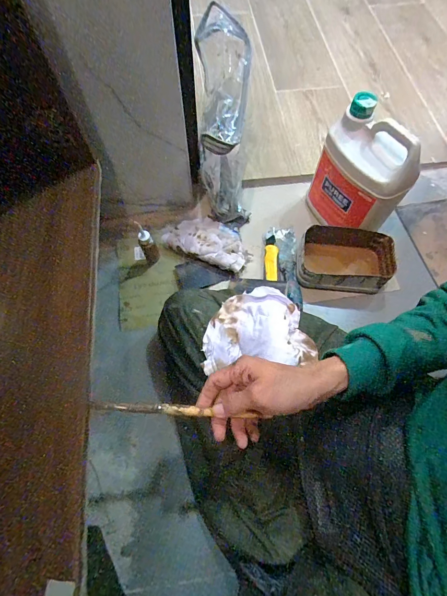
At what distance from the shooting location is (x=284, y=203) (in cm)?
77.1

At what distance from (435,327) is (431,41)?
4.006 feet

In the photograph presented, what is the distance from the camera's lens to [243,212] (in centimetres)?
72.0

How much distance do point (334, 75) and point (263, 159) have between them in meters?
0.456

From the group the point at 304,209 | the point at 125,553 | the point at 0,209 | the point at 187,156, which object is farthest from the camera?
the point at 304,209

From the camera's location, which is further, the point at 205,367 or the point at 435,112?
the point at 435,112

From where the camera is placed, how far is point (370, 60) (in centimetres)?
96.8

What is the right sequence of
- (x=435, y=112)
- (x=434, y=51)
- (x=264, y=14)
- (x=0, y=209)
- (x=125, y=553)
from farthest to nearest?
(x=264, y=14) > (x=434, y=51) > (x=435, y=112) > (x=125, y=553) > (x=0, y=209)

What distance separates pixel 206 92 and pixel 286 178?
0.922ft

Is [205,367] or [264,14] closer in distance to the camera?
[205,367]

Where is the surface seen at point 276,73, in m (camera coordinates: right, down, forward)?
(0.173, -0.723, 0.993)

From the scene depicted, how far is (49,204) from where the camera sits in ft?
1.484

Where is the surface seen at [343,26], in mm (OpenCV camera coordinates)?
(403, -911, 1031)

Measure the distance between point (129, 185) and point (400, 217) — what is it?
63.0cm

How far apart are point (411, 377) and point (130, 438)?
0.449 metres

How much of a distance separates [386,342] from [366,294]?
31.4 centimetres

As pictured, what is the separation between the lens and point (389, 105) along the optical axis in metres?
0.869

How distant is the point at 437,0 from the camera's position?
3.501 ft

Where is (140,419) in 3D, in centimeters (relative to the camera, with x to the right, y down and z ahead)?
(-14.7, 21.5, 54.4)

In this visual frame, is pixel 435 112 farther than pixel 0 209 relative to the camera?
Yes

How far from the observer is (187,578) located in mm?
458

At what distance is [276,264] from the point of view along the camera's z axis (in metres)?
0.651

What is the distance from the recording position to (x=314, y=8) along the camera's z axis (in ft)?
3.492
